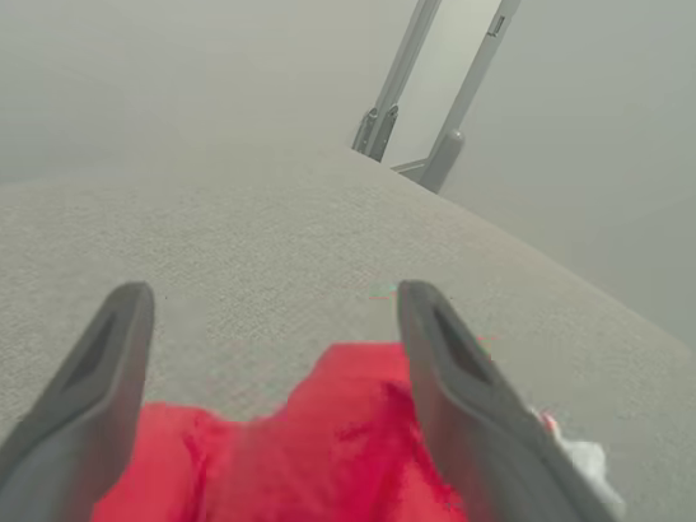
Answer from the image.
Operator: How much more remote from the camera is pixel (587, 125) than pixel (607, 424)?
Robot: 69.9 centimeters
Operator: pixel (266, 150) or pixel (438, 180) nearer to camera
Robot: pixel (266, 150)
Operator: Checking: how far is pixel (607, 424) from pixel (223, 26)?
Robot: 61.8 centimeters
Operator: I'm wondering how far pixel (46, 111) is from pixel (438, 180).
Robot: 72.6 centimeters
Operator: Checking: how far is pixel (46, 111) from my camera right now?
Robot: 63.5 centimeters
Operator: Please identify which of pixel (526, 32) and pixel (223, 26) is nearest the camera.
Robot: pixel (223, 26)
